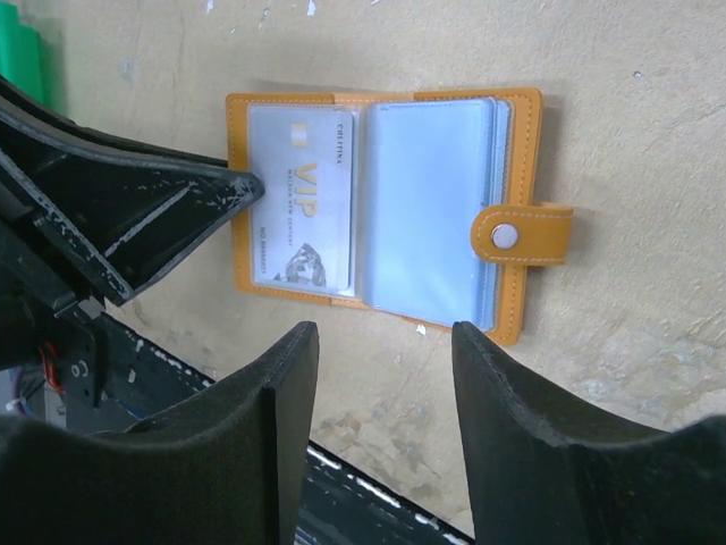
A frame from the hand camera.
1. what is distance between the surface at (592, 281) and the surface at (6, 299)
Approximately 44 cm
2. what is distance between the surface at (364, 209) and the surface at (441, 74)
Approximately 7 cm
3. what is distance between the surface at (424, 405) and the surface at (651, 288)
Approximately 12 cm
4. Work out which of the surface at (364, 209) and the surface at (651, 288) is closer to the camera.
The surface at (651, 288)
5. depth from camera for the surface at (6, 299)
Approximately 41 cm
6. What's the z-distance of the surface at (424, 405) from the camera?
Approximately 25 cm
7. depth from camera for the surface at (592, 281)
Approximately 19 cm
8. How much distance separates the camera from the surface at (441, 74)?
Approximately 21 cm
